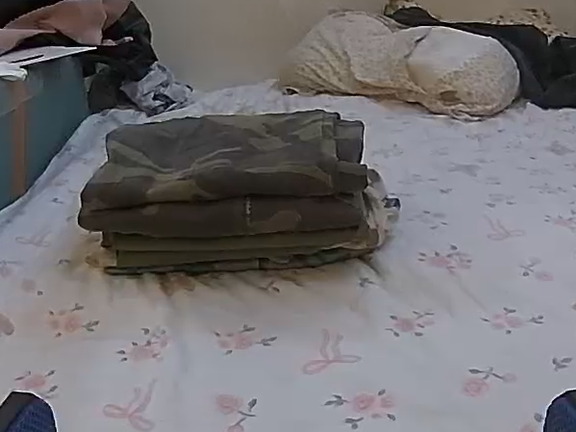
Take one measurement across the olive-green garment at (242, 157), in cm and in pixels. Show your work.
Actual span ≈ 27.8 cm
Edge pixels: (100, 167), (362, 149)
Span in the image = sqrt((362 - 100)^2 + (167 - 149)^2) = 263 px
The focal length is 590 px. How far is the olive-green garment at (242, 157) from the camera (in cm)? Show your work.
Distance = focal length * actual span / span in the image = 590 * 27.8 / 263 = 62.4 cm
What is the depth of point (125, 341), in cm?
53.2
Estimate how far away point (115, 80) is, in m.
1.385
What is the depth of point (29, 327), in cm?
55.0
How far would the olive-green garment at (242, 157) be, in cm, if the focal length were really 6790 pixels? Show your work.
Distance = focal length * actual span / span in the image = 6790 * 27.8 / 263 = 717.7 cm
